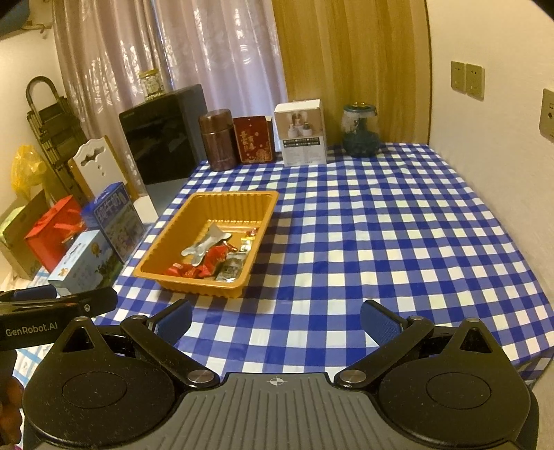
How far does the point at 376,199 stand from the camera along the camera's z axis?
0.584 meters

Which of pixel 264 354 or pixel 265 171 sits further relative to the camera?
pixel 265 171

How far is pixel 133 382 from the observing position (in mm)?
48

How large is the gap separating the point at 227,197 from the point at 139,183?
190.2 cm

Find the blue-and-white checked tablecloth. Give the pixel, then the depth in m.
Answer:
[381, 235], 0.486 m

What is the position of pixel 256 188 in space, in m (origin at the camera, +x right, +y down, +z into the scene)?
(-0.055, -0.141, 0.712)

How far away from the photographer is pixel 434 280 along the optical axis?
0.375 metres

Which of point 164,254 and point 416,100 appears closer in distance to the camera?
point 164,254

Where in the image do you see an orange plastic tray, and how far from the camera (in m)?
[239,199], 0.576 m

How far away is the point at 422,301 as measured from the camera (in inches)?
13.84

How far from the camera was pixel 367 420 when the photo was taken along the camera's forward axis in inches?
1.63

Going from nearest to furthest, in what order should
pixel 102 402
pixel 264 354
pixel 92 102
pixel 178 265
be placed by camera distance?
pixel 102 402 → pixel 264 354 → pixel 178 265 → pixel 92 102

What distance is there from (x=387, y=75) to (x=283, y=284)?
753 millimetres

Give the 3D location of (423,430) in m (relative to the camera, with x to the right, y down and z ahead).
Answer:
(0.029, 0.038, 0.034)

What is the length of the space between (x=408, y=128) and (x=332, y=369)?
2.785 ft

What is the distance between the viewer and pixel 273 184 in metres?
0.716

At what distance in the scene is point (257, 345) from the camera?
1.152 ft

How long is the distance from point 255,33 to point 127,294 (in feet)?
5.231

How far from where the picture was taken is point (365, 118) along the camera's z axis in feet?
2.256
